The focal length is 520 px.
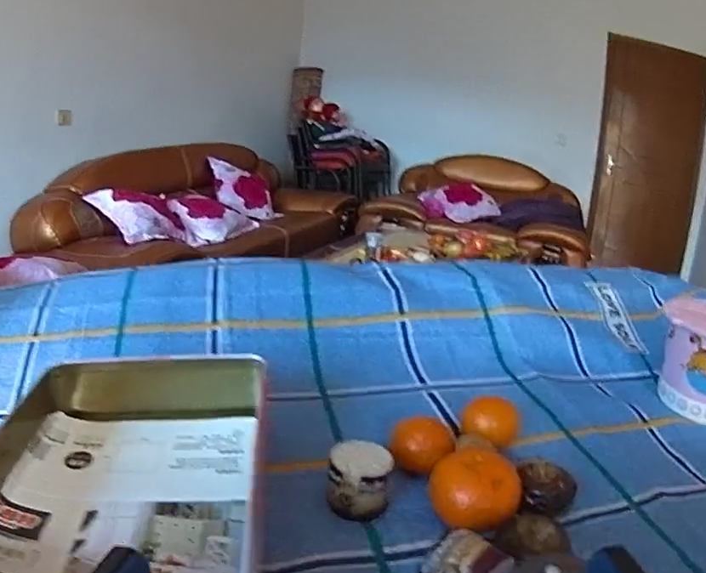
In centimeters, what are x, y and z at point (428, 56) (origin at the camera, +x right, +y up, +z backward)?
(60.1, 196.6, -405.6)

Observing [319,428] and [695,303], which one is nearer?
[319,428]

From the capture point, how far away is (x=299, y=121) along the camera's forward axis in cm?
407.0

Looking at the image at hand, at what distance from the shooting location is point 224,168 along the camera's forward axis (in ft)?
10.29

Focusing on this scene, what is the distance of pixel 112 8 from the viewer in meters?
2.49

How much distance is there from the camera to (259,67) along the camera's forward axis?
3897 mm

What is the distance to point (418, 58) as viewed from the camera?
408.6 centimetres

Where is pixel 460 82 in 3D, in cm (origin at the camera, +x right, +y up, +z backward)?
(85.2, 172.4, -401.4)

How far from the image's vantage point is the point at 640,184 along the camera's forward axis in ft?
12.23

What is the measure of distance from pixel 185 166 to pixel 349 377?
2.88m

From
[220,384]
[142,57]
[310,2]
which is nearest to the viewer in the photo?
[220,384]

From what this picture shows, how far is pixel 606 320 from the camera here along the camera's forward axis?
484 millimetres

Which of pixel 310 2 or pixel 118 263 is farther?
pixel 310 2

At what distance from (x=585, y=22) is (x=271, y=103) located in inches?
103.73

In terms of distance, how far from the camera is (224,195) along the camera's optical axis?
299.3 centimetres

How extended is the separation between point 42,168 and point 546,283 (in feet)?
8.62

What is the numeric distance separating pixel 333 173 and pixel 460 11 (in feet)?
5.86

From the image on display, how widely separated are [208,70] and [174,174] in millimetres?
1029

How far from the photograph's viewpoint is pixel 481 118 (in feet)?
13.22

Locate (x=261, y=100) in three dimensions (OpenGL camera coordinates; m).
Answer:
(-0.725, 1.529, -3.992)

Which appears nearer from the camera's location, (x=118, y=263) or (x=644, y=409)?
(x=644, y=409)

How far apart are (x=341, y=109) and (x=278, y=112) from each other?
1.790 ft

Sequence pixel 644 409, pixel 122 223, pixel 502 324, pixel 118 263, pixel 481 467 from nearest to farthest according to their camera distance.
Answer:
pixel 481 467, pixel 644 409, pixel 502 324, pixel 118 263, pixel 122 223
